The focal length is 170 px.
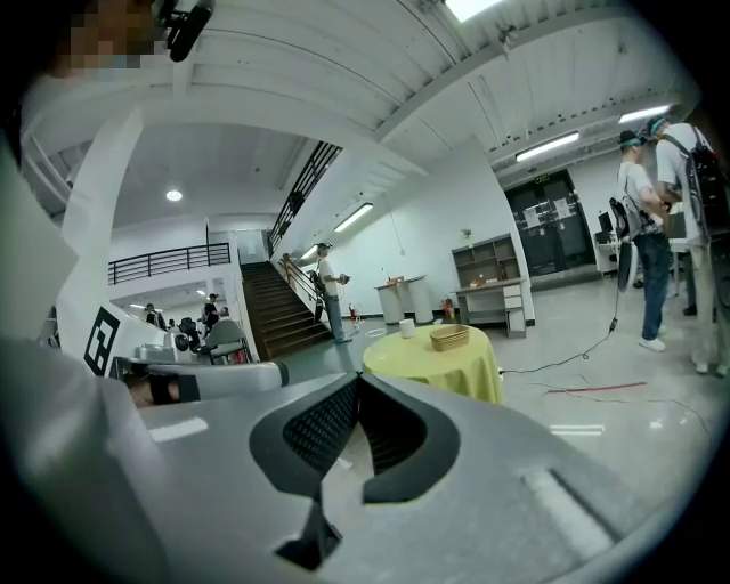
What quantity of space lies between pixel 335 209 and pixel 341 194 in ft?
1.666

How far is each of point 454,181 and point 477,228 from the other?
2.524ft

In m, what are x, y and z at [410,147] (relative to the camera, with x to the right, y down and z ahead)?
(0.635, -1.907, 1.901)

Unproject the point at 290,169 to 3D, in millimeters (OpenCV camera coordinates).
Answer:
(-2169, -3548, 4292)

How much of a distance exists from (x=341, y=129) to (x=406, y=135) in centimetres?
92.5

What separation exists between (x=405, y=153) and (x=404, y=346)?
7.919ft

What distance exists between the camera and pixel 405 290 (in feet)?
10.218

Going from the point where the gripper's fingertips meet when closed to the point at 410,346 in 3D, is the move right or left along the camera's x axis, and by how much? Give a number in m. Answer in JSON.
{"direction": "right", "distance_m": 0.226}

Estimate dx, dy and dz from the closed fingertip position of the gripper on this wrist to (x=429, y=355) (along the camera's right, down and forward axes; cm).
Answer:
(26.5, 20.8, 51.4)

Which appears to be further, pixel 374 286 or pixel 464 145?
pixel 374 286

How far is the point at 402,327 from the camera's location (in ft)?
2.952

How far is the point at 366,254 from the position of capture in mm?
3714

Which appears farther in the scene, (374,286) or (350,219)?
(374,286)

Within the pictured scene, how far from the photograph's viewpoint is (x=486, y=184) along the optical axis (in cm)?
178.7

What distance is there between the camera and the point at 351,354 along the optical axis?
2067mm

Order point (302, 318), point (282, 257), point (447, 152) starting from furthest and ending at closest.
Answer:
point (282, 257), point (302, 318), point (447, 152)

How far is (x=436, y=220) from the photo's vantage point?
244.6cm

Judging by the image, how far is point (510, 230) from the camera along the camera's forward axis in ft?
5.633

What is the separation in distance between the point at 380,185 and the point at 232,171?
4489 millimetres

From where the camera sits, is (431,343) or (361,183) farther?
(361,183)

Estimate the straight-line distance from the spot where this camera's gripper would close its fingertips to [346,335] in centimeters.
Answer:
298.4

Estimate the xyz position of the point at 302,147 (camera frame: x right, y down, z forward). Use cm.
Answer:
(-158.7, -370.7, 363.7)

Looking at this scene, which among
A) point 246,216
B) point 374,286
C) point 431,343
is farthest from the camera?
point 246,216

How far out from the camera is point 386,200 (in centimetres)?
304.6

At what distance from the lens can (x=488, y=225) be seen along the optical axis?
1.903 m

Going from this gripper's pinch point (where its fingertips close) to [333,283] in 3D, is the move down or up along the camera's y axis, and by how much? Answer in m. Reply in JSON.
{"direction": "up", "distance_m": 0.132}

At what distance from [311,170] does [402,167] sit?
1837 mm
